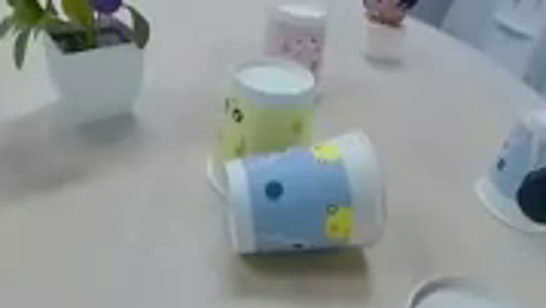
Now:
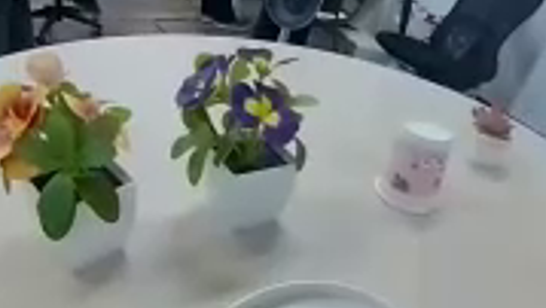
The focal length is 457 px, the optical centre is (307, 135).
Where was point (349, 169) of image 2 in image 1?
[224, 63]
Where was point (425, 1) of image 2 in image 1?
out of view
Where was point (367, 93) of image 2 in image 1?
out of view
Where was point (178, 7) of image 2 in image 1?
out of view
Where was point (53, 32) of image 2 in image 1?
out of view
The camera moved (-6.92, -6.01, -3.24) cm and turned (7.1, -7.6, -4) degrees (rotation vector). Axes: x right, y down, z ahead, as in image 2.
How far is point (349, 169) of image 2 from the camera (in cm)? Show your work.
Same point in image 1: (224, 63)
Lens distortion: small
Without the rotation = (224, 63) rotated by (-7.1, 7.6, 4) degrees = (289, 118)
Shift in x = 289 - 349 = -60 px
Pixels from centre = 289 - 307 = -18 px
Depth = (focal length · move right - pixels from centre · move ahead) / shift = (457 · (-6.92) - (-18) · (-3.24)) / (-60) = (-3162.44 - 58.32) / (-60) = -3220.76 / (-60) = 53.7 cm
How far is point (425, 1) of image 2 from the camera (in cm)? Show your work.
Same point in image 1: out of view, so can't triangulate
Depth by eye ≈ 322.7 cm
